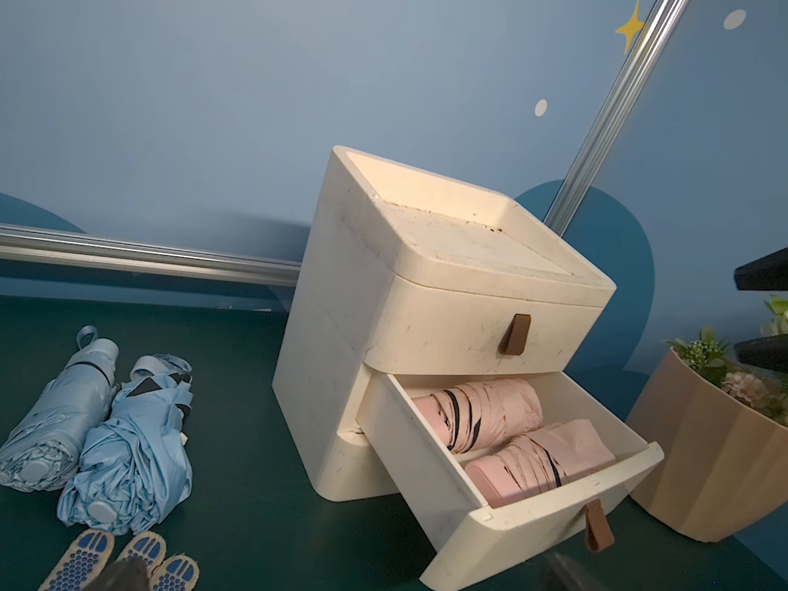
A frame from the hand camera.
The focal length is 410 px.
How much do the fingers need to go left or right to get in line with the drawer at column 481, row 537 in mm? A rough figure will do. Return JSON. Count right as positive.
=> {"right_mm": 84}
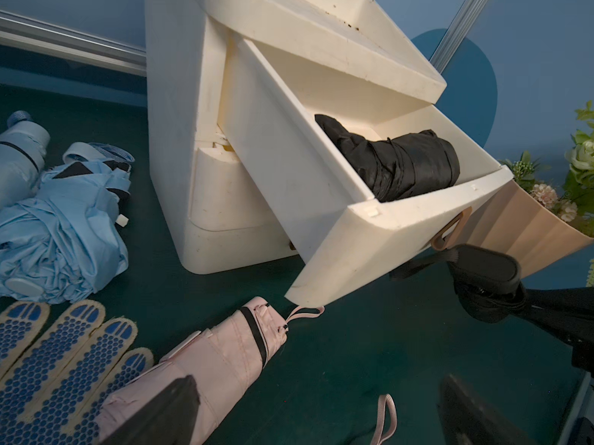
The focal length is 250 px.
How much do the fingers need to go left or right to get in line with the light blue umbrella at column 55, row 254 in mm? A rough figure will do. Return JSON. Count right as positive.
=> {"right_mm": -203}
